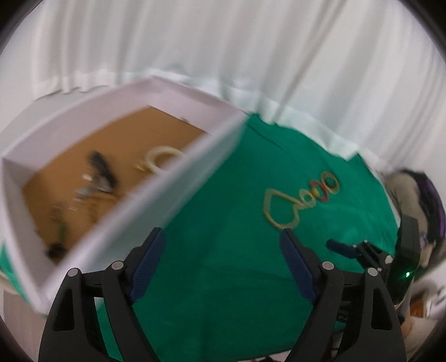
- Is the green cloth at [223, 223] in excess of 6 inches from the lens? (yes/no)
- Yes
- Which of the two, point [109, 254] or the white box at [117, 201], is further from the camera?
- The white box at [117, 201]
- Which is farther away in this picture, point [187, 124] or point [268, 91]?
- Point [268, 91]
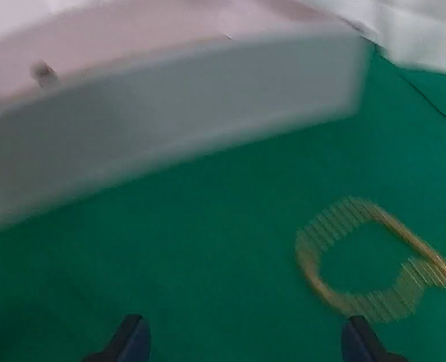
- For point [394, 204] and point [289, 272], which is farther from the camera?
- Point [394, 204]
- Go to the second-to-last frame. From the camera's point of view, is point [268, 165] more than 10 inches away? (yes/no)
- Yes
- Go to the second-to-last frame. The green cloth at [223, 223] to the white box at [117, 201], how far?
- 7.0 inches
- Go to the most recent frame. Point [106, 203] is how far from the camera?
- 10.7 inches
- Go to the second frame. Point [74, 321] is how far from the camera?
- 7.4 inches
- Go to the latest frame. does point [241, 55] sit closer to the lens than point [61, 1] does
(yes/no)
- Yes
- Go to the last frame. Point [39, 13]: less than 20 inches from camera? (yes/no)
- No
